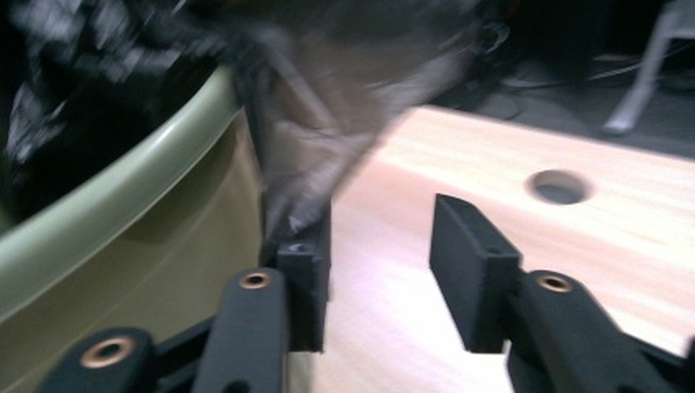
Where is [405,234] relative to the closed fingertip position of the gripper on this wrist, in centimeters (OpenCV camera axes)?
(4.2, 2.7, 20.1)

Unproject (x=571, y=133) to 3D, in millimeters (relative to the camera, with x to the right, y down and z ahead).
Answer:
(930, -261, 1470)

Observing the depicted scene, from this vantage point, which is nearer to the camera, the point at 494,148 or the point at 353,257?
the point at 353,257

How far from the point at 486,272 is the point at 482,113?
179.9cm

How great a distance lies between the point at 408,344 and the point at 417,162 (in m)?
0.21

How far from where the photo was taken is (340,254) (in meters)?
0.31

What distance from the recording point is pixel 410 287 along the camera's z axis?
0.27 meters

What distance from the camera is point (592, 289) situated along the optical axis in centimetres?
24.4

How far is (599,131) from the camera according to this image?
144.8cm

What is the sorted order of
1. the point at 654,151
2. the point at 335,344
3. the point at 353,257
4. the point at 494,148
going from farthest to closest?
the point at 654,151
the point at 494,148
the point at 353,257
the point at 335,344

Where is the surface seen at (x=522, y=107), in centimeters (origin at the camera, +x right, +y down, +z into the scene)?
(83.1, -42.4, 168.7)

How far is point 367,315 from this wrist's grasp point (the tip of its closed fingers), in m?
0.17

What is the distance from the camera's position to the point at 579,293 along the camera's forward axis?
0.06m

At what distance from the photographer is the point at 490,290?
0.07m

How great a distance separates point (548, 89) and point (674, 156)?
0.65 metres

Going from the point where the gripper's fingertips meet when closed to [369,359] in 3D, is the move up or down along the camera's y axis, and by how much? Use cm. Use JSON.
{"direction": "down", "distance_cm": 10.2}

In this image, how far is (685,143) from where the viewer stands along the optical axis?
4.312 feet

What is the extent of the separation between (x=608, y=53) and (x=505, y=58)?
0.60 m

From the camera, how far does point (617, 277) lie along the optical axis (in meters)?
0.25

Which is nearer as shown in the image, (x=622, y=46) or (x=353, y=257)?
(x=353, y=257)

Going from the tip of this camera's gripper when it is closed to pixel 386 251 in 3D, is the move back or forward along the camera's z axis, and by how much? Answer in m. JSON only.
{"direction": "forward", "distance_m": 0.191}

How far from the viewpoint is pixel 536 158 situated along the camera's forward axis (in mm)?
359

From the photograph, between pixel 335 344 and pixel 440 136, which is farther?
pixel 440 136

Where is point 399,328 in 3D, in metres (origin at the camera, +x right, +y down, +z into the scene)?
(0.036, 0.092, 0.249)

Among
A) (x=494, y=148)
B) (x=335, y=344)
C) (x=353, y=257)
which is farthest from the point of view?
(x=494, y=148)

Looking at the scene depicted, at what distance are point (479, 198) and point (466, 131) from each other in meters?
0.12
